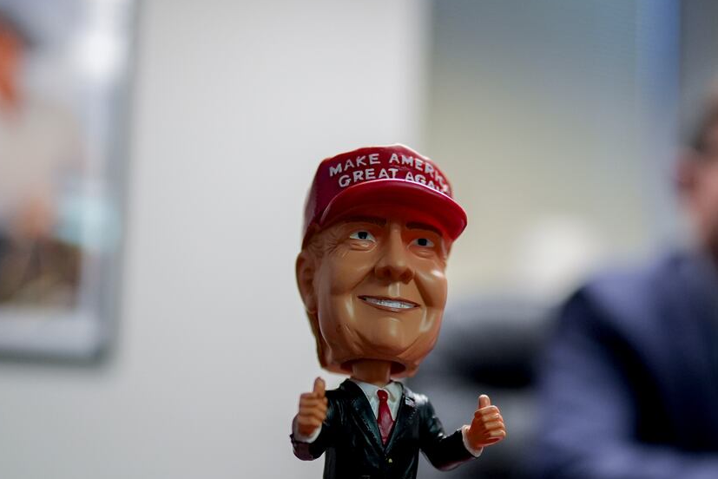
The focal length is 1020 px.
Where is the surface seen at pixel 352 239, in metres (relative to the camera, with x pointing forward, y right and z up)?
(0.48, 0.00, 0.00)

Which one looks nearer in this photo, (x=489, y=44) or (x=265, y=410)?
(x=265, y=410)

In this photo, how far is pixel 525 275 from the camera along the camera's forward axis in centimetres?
321

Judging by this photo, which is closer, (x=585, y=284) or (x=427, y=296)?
(x=427, y=296)

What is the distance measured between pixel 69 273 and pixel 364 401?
2.21 m

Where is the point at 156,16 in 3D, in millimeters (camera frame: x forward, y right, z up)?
(2755, -529, 582)

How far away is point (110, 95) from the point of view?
2.67 metres

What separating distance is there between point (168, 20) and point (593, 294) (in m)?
1.55

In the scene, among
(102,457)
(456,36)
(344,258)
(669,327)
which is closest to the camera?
(344,258)

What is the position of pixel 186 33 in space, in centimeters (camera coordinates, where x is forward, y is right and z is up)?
(277, -45, 54)

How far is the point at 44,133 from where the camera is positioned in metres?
2.59

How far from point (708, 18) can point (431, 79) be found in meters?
1.11

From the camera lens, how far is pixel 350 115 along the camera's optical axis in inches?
115

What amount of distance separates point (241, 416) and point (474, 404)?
36.5 inches

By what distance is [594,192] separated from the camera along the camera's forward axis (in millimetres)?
3397

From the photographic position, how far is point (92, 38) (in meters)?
2.68

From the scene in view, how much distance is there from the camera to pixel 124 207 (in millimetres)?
2638

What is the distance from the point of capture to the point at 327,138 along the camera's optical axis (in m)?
2.89

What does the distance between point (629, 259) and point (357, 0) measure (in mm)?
1235

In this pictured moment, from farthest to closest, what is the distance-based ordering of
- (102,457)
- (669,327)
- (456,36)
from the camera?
(456,36), (102,457), (669,327)

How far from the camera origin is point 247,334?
2.71 m

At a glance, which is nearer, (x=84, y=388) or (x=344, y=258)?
(x=344, y=258)

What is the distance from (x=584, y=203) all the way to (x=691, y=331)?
5.96 feet
